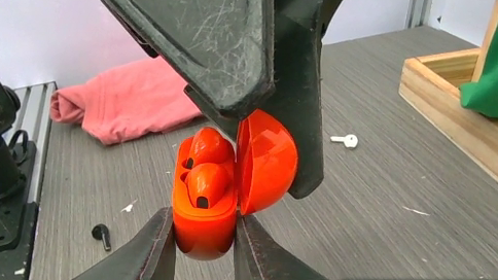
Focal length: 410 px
**How far apart, point to point, are the pink cloth seen at (137, 99) and the orange earbud seen at (208, 181)? Roughly is fine. Don't use digits.**
nineteen inches

**depth of the pink cloth
Roughly is fine. Don't use digits.**
twenty-three inches

